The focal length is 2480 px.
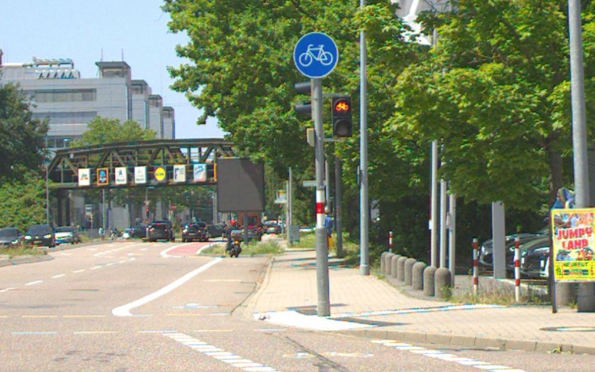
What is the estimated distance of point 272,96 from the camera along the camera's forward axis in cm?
6706

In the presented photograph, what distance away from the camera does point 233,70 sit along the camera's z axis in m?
77.7

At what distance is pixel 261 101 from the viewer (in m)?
67.0

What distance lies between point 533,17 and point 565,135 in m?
2.65

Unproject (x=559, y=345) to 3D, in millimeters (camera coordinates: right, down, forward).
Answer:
(2641, 1596, 24971)

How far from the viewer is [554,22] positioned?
32503 millimetres

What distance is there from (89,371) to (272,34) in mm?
41808

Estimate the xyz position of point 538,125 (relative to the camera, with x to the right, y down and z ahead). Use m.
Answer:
(3.15, -0.78, 32.46)

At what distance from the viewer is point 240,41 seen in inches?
2606

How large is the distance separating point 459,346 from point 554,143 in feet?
32.2

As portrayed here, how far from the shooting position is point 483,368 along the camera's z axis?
71.3ft

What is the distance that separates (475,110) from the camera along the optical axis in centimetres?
3426

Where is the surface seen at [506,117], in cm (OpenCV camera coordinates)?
(271, -88, 3225)

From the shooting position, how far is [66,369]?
22175mm

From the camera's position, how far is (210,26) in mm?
64251
